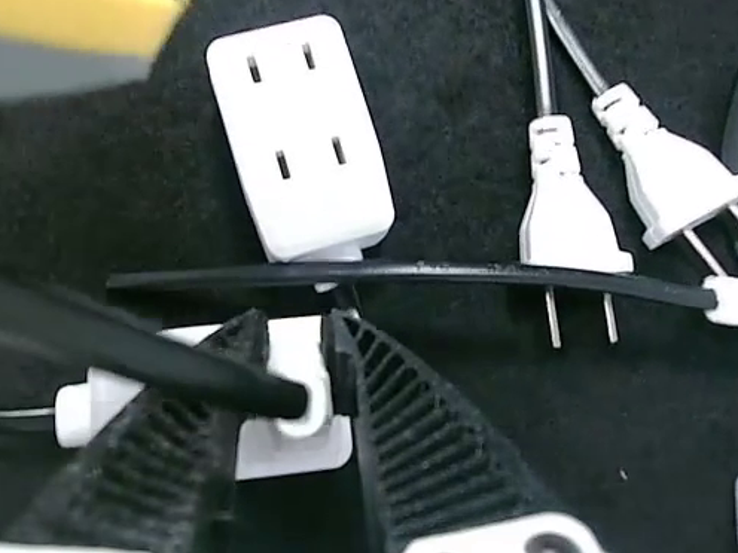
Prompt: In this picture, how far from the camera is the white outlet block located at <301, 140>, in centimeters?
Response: 13.7 centimeters

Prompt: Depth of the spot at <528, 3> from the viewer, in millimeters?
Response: 166 millimeters

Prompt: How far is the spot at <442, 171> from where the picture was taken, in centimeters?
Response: 15.9 centimeters

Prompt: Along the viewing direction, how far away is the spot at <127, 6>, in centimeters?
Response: 7.3 centimeters

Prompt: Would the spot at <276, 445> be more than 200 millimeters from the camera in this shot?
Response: no

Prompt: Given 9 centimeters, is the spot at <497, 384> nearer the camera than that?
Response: no

